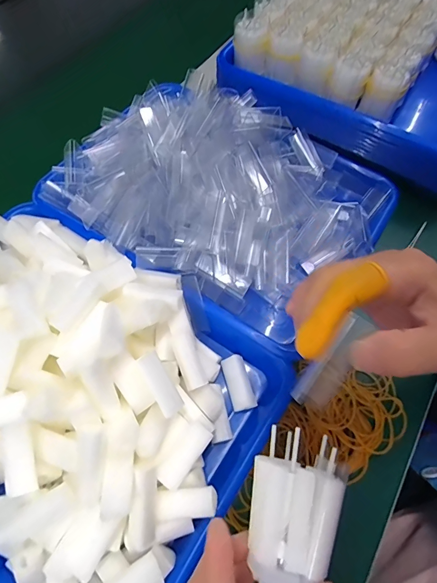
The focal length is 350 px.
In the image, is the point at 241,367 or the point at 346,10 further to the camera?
the point at 346,10

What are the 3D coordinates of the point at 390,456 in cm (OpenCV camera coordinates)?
(14.9, 14.3, 30.7)

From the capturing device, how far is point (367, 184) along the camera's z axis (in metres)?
0.396

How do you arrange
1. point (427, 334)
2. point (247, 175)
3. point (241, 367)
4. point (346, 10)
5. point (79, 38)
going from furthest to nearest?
point (79, 38), point (346, 10), point (247, 175), point (241, 367), point (427, 334)

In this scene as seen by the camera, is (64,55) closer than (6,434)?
No

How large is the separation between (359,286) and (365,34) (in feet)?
1.205

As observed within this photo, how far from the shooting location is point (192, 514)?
0.235 m

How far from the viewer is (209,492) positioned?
0.238 metres

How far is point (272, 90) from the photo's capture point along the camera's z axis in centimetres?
41.7

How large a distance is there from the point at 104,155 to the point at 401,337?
326 mm

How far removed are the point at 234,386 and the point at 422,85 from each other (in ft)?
1.586

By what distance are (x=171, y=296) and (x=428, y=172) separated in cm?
31.7

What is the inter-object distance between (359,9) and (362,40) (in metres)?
0.065

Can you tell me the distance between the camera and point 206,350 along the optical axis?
1.016ft

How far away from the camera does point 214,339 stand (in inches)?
12.97

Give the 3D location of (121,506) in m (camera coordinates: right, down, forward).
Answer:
(-0.059, 0.131, 0.216)

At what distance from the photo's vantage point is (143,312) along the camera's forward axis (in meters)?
0.263

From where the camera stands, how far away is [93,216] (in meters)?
0.360

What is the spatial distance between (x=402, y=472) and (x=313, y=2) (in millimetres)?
518

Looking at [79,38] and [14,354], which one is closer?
[14,354]

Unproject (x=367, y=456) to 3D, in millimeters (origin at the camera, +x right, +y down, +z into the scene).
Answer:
(120, 133, 287)

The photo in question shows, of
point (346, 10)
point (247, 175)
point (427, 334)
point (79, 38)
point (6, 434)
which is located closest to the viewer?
point (427, 334)

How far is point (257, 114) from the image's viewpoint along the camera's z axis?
1.332ft
